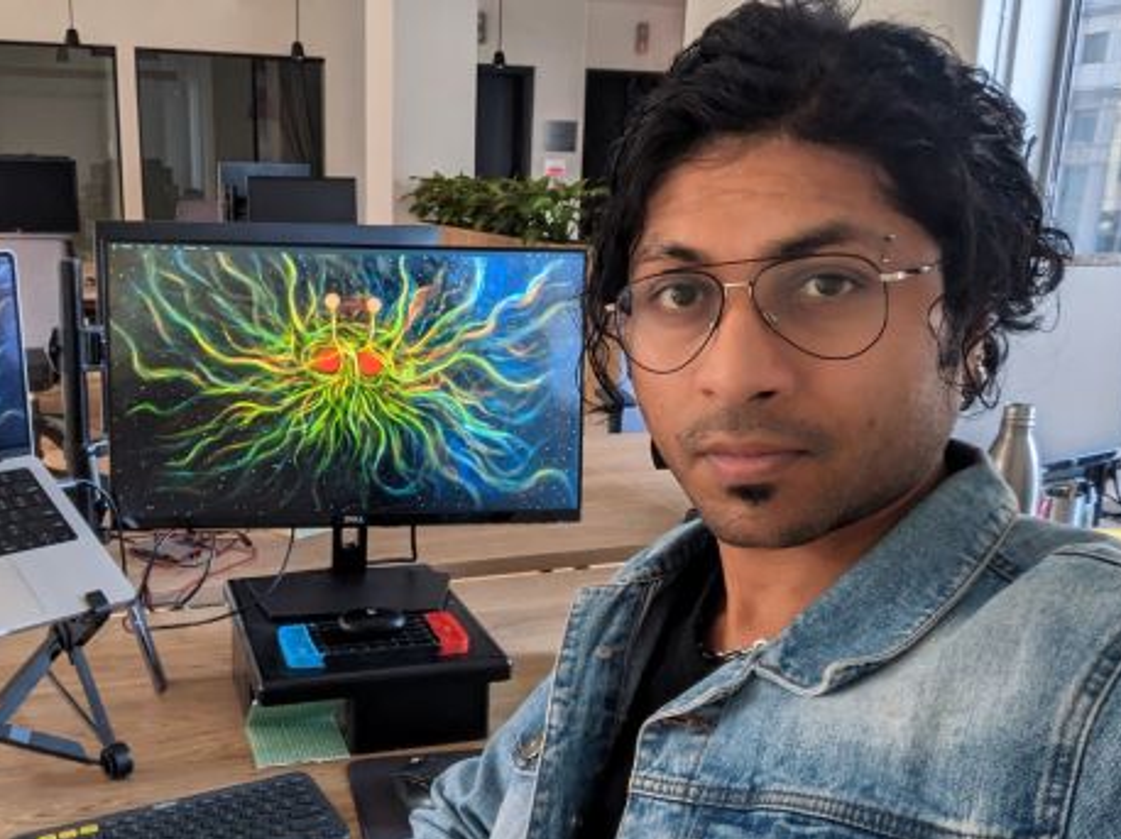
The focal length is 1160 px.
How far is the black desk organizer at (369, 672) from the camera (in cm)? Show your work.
Endpoints: (233, 656), (510, 676)
Actual size ≈ 33.0 cm
Size in pixels = √((510 - 233)² + (676 - 656)²) = 278 px
Depth = focal length · actual size / size in pixels = 1160 · 33.0 / 278 = 137.7 cm
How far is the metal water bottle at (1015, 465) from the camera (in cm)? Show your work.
Endpoints: (1011, 402), (1024, 513)
Actual size ≈ 19.2 cm
Size in pixels = √((1024 - 1011)² + (513 - 402)²) = 112 px
Depth = focal length · actual size / size in pixels = 1160 · 19.2 / 112 = 198.9 cm
